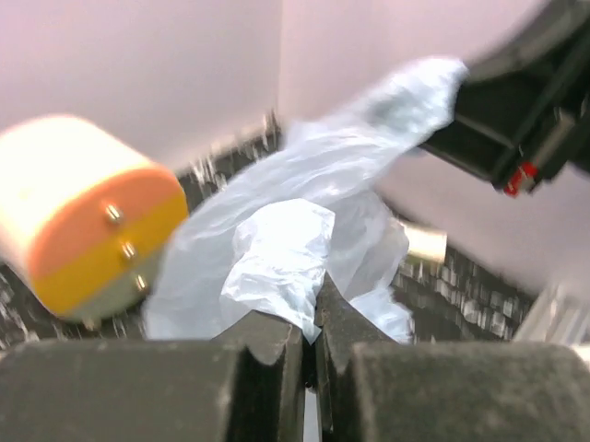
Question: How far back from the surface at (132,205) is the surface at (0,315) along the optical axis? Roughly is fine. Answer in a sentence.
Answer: Relative to the surface at (132,205), the surface at (0,315) is further back by 9 cm.

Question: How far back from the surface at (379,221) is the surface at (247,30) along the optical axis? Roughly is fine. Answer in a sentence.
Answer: Relative to the surface at (379,221), the surface at (247,30) is further back by 65 cm.

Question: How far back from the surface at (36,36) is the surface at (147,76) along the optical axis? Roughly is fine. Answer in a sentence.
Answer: Relative to the surface at (36,36), the surface at (147,76) is further back by 16 cm.

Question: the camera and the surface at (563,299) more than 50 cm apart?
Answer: yes

